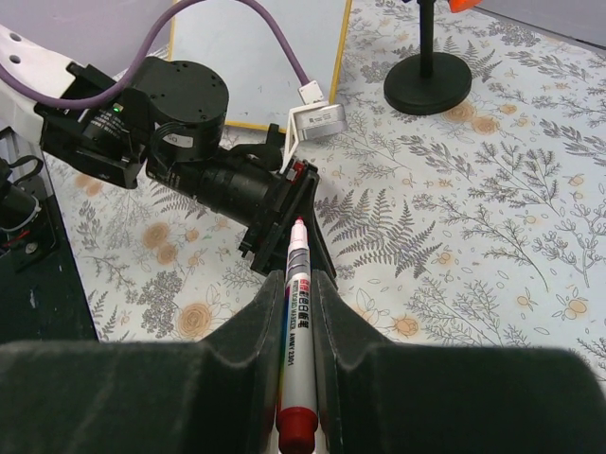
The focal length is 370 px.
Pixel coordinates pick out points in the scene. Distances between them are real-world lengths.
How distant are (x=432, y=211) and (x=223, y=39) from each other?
1.262ft

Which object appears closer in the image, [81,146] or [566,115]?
[81,146]

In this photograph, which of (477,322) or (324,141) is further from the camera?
(324,141)

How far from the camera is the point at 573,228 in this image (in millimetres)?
357

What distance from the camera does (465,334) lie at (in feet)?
1.093

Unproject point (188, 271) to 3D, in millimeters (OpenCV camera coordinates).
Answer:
(-138, 49, 449)

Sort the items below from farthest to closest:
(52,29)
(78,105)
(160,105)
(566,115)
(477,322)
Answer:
(52,29) → (566,115) → (477,322) → (78,105) → (160,105)

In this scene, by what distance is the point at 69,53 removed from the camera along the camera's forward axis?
73.1 cm

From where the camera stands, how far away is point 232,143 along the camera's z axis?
553 millimetres

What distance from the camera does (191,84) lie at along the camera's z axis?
0.261 metres

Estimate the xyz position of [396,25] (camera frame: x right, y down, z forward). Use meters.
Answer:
(0.153, -0.340, 0.607)

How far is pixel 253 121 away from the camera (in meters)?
0.523

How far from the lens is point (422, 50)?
0.467 meters

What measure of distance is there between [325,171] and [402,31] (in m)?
0.300

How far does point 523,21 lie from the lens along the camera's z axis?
54.2 centimetres

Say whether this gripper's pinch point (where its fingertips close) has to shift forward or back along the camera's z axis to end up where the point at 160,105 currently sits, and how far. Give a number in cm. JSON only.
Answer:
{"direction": "forward", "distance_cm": 9.9}

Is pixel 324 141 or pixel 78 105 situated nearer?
pixel 78 105

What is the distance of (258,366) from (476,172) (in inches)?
16.56

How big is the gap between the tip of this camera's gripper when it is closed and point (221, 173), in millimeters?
195

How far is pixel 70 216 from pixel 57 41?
39.2cm

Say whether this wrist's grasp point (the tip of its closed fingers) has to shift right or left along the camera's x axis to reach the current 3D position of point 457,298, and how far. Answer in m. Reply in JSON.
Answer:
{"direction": "right", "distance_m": 0.148}

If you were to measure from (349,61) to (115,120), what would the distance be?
409 mm

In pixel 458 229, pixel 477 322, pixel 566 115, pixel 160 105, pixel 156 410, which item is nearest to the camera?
pixel 156 410

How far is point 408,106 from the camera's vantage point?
485mm

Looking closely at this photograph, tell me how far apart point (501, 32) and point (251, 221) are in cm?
47.9

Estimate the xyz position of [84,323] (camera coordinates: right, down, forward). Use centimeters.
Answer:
(-26.9, 11.4, 45.3)

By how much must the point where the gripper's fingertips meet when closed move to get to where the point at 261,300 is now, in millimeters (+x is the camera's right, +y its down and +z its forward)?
(-11, 1, -40)
